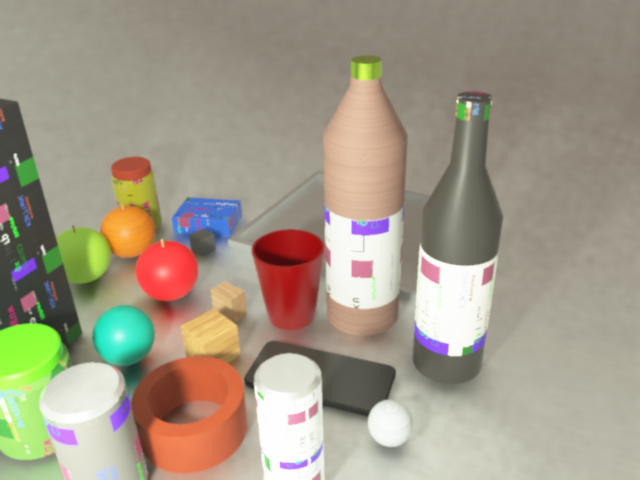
The ball at x=390, y=423 lies at roughly 0.580 m from the camera.
The nearer to the camera, of the bottle at x=458, y=254 and the cube at x=202, y=242, is the bottle.
The estimated depth of the can at x=92, y=424 from the camera is 0.490 m.
From the lens, the surface at x=266, y=397 is about 0.485 m away.
